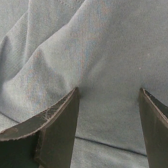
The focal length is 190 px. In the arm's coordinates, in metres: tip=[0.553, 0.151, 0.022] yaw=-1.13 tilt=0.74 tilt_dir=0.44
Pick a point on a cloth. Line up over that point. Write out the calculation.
Cloth: at (160, 33)
Going straight down, the gripper lands at: (108, 93)
Offset right in the picture ≈ 0.040 m
Offset up in the picture ≈ 0.047 m
Picture right, in the arm's axes = (cos(yaw), sin(yaw)) = (cos(-1.13), sin(-1.13)) = (0.427, -0.904)
Picture up, in the arm's axes = (-sin(yaw), cos(yaw)) = (0.904, 0.427)
Move = offset right * picture right + offset up * picture up = 0.040 * (0.427, -0.904) + 0.047 * (0.904, 0.427) = (0.060, -0.016) m
Goal = tip + move = (0.553, 0.151) + (0.060, -0.016) = (0.613, 0.135) m
Length of the move = sqrt(0.060^2 + (-0.016)^2) = 0.062 m
Lined up already (within 0.02 m)? 0.062 >= 0.02, so no
